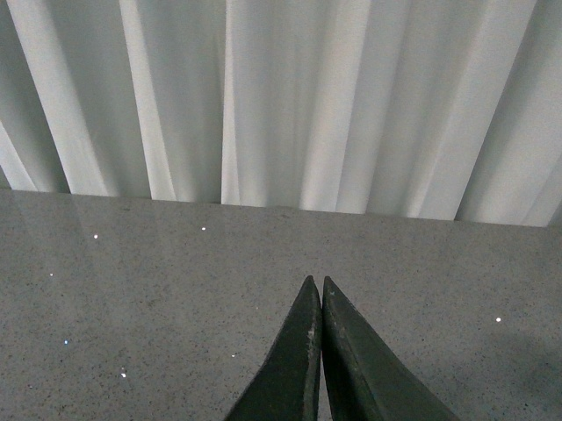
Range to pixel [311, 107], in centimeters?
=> Estimated at 56.4 centimeters.
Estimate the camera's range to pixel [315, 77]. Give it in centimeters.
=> Roughly 54.0 centimeters from the viewpoint.
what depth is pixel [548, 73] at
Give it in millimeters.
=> About 492 millimeters from the camera.
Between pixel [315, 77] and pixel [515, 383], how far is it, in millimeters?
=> The distance is about 469 millimeters.
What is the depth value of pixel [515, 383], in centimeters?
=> 36.4 centimeters from the camera.
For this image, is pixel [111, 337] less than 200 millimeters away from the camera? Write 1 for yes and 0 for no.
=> 0
